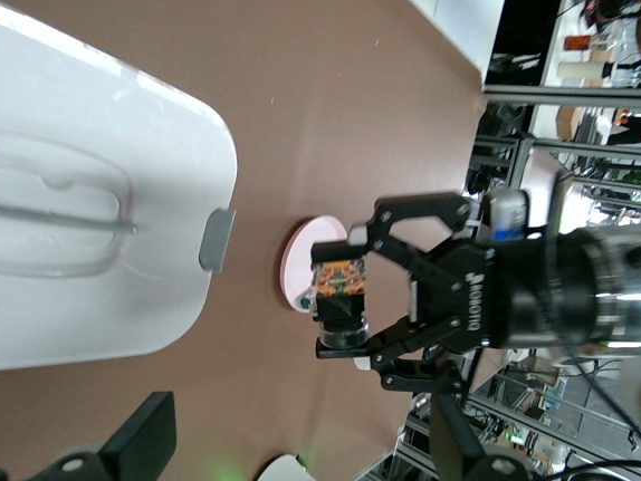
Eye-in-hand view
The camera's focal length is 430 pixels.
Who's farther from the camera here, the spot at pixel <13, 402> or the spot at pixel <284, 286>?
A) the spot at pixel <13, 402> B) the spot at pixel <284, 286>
B) the spot at pixel <284, 286>
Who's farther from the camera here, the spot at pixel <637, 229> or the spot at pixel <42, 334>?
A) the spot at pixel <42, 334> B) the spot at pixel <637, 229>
A) the spot at pixel <42, 334>
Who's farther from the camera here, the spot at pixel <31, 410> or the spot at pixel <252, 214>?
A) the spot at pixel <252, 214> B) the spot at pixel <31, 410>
A) the spot at pixel <252, 214>
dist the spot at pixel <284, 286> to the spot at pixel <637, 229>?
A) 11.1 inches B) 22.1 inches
B) 22.1 inches
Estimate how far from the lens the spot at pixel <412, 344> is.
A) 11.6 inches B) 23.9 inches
A) 11.6 inches
